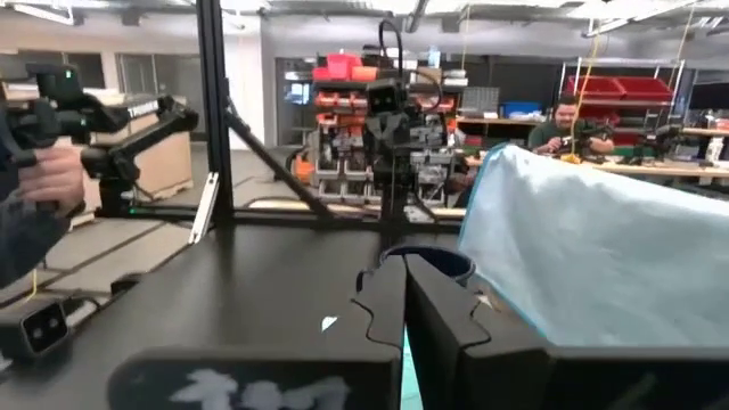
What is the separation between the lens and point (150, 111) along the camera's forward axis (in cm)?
81.6

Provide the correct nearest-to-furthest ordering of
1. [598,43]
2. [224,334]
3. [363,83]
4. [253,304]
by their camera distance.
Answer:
[224,334] → [253,304] → [363,83] → [598,43]

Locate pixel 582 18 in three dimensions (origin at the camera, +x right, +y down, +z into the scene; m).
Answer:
(2.468, -2.137, 4.161)

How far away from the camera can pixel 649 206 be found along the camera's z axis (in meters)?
0.228

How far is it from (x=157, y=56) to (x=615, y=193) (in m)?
5.158

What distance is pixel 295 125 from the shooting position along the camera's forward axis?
4.608 meters

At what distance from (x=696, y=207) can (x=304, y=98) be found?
180.57 inches

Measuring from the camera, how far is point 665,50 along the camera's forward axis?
4.155 metres

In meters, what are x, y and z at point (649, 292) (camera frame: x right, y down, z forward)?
(0.167, 0.051, 0.215)

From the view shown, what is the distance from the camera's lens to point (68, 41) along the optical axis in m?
4.199

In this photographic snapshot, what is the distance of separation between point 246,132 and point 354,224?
28.2cm

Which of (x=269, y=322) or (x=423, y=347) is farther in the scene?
(x=269, y=322)

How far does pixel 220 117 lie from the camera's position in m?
0.704

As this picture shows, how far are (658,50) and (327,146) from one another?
425.6cm

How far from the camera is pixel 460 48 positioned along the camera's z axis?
4.277 metres

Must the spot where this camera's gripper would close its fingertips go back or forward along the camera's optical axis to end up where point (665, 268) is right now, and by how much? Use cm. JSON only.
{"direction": "forward", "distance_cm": 9.8}

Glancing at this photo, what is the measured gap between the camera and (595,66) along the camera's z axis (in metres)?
4.132

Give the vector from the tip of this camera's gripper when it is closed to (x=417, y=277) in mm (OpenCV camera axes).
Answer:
(1, -2, -22)

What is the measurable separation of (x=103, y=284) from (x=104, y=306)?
2.116 metres

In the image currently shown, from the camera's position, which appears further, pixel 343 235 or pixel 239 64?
pixel 239 64

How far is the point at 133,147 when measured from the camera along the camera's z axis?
76.1 cm

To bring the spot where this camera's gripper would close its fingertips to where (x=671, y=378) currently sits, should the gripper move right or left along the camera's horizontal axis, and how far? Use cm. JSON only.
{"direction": "right", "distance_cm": 1.9}

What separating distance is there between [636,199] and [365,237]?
0.503 m

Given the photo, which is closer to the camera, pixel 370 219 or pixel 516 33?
pixel 370 219

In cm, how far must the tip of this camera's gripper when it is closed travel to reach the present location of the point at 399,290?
3.0

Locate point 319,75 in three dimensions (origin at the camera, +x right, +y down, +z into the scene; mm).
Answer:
(-288, -797, 2252)

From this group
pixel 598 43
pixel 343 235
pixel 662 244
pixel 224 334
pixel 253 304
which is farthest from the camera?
pixel 598 43
